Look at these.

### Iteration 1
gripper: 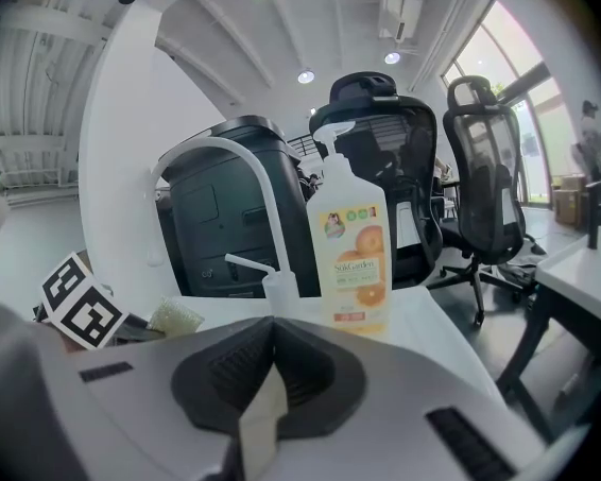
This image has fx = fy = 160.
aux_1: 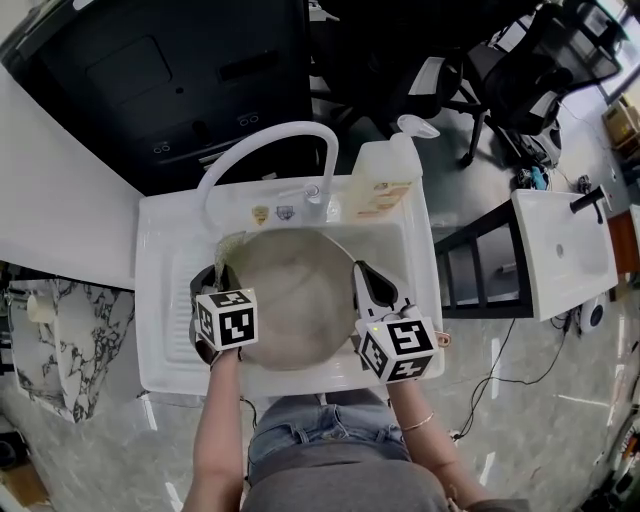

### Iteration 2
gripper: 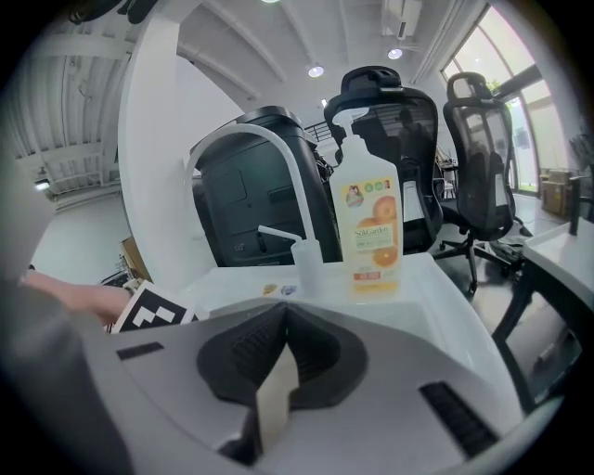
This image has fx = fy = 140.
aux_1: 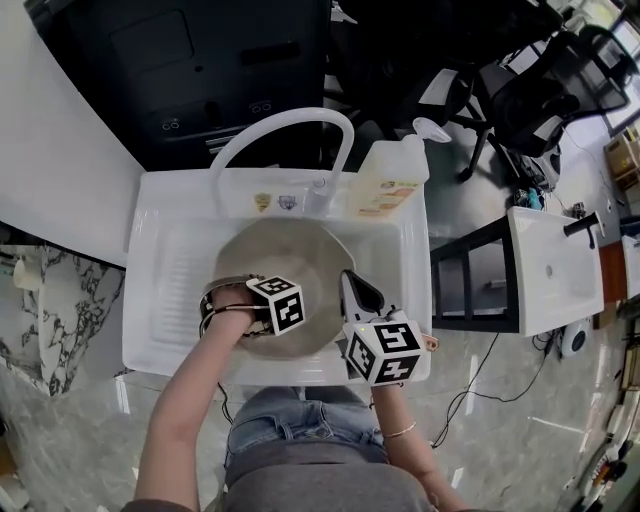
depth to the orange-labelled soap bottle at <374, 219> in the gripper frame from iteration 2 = 177mm
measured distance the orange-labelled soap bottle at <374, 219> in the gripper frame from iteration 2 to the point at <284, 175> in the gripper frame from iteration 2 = 381mm
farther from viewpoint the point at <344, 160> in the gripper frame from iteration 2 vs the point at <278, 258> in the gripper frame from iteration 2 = The point at <278, 258> in the gripper frame from iteration 2
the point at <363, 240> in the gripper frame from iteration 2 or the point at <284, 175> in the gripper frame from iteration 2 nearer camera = The point at <363, 240> in the gripper frame from iteration 2
